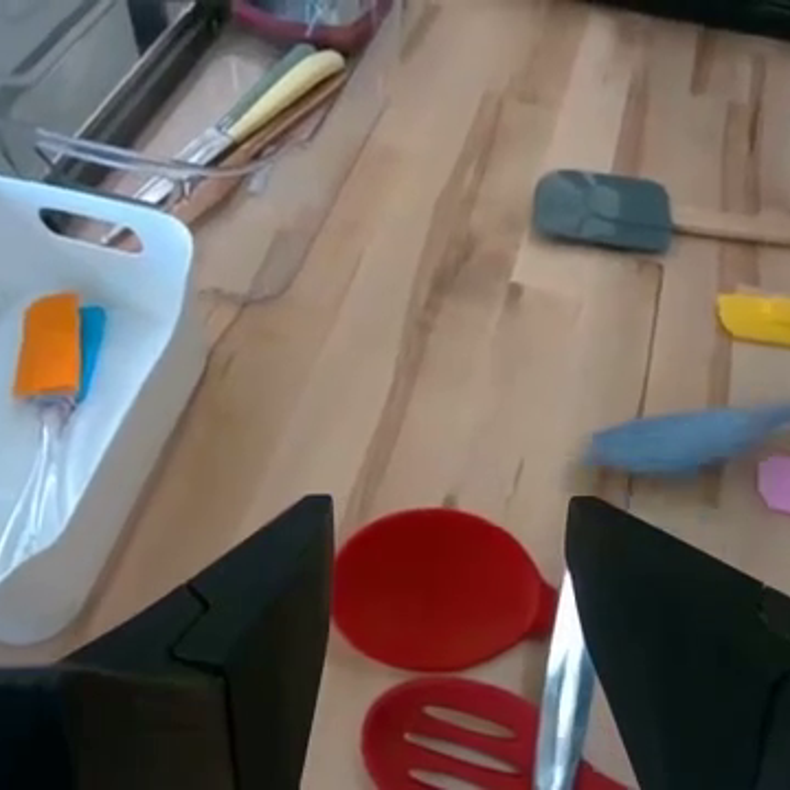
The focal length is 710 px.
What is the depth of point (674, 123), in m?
0.51
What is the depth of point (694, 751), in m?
0.07
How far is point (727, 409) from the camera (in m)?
0.38
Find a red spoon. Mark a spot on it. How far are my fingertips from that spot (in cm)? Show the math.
Where the fingertips would meet: at (453, 526), depth ≈ 11.0 cm
Red spoon: at (435, 591), depth ≈ 29.4 cm
Forward = object depth − fingertip depth = 29.4 − 11.0 = 18.4 cm
Right of the fingertips ≈ 1.0 cm
Down from the fingertips ≈ 5.9 cm
Straight-line distance = √(forward² + right² + down²) = √(18.4² + 1.0² + 5.9²) = 19.3 cm
